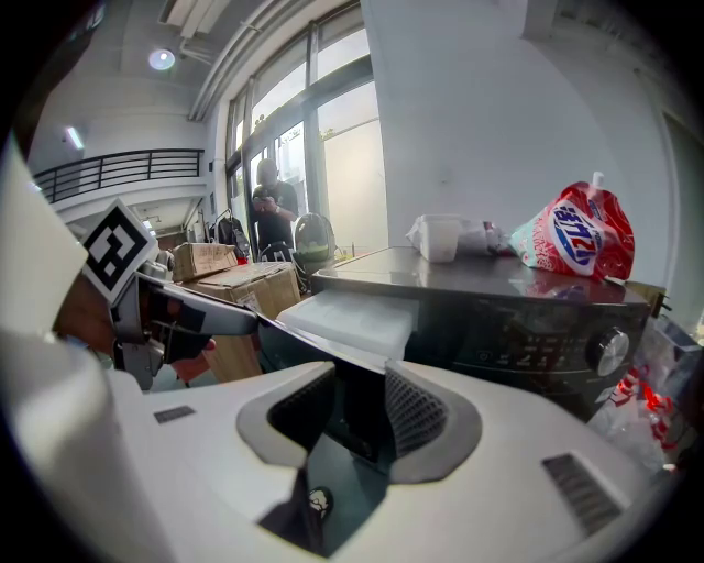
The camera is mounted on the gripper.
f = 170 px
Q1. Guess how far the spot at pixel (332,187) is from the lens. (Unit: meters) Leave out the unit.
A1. 1.571

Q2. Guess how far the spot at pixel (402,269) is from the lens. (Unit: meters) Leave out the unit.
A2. 0.285

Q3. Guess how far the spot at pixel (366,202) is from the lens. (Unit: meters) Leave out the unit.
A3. 1.412

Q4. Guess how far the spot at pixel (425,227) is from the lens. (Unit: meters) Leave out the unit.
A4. 0.299

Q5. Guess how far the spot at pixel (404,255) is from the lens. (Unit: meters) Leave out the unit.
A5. 0.424

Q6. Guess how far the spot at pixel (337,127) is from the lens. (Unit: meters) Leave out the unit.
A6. 1.360

